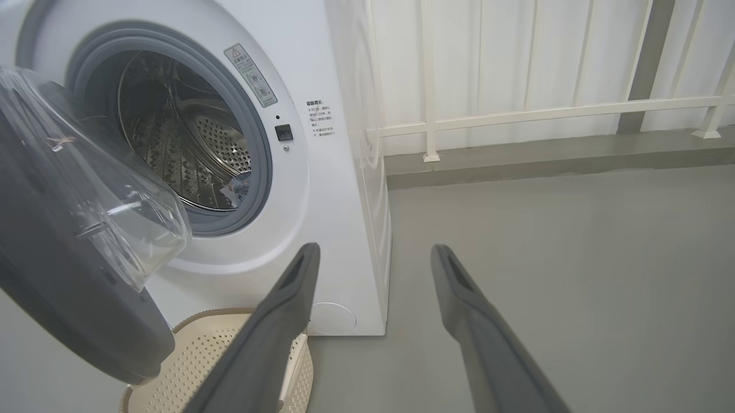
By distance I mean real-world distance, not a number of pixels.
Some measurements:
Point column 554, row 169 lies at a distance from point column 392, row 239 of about 30.4 inches.
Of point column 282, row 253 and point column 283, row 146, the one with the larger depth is point column 282, row 253.
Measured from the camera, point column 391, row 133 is 51.4 inches away.
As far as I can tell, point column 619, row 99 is 45.0 inches from the camera.
